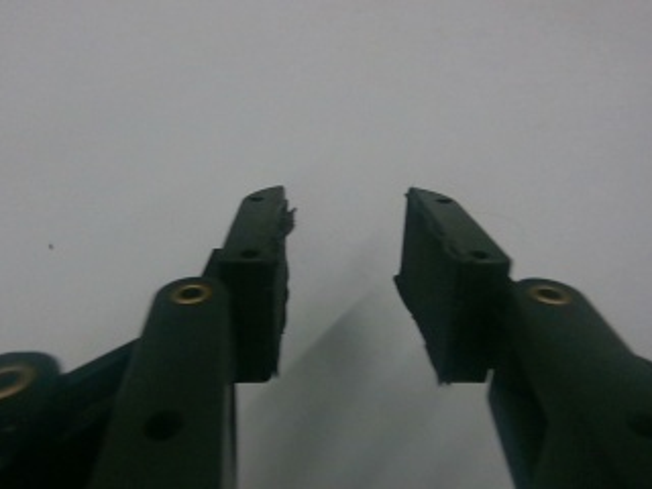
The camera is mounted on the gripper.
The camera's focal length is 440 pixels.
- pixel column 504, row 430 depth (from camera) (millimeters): 74
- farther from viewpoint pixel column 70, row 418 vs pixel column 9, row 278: pixel column 9, row 278
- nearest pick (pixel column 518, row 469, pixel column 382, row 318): pixel column 518, row 469
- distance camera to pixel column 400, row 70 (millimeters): 196
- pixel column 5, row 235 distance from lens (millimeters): 144
